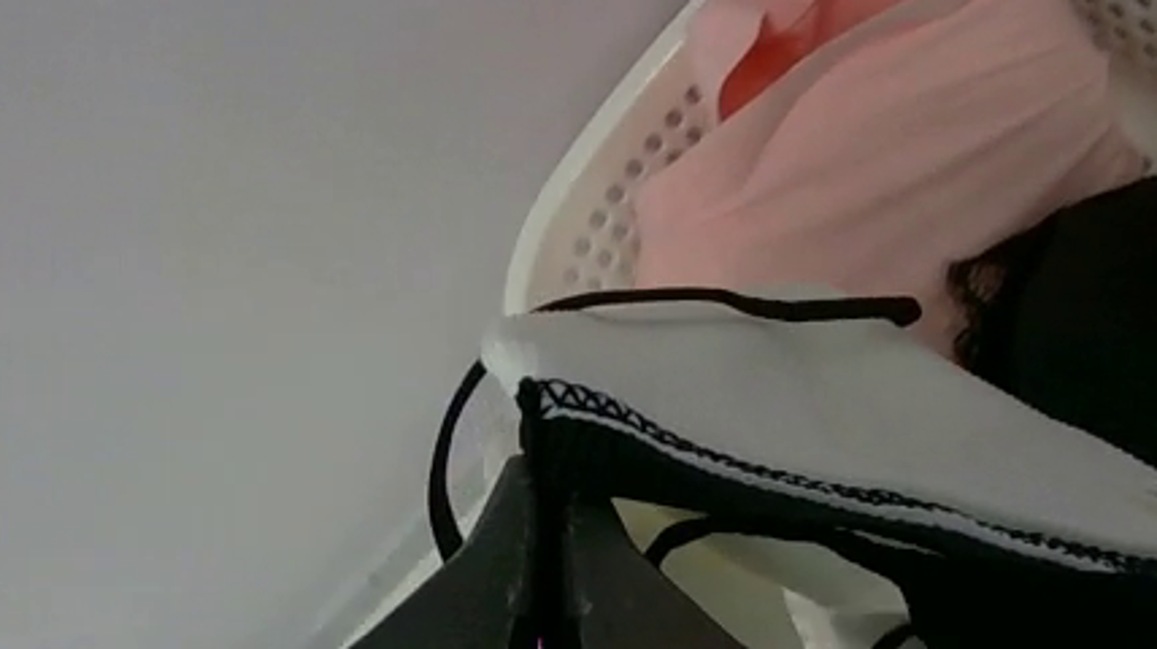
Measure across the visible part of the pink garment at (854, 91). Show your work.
True span ≈ 14.5 cm
Opposite edges: (681, 53), (1140, 154)
Span in pixels = √((1140 - 681)² + (154 - 53)²) = 470 px
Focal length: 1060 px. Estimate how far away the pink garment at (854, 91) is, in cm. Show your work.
Distance = focal length × true span / span in pixels = 1060 × 14.5 / 470 = 32.7 cm
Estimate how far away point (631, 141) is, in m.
0.38
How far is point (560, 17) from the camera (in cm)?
36.0
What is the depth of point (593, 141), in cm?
37.9
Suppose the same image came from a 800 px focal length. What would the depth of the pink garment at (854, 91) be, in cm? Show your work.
Distance = focal length × true span / span in pixels = 800 × 14.5 / 470 = 24.7 cm
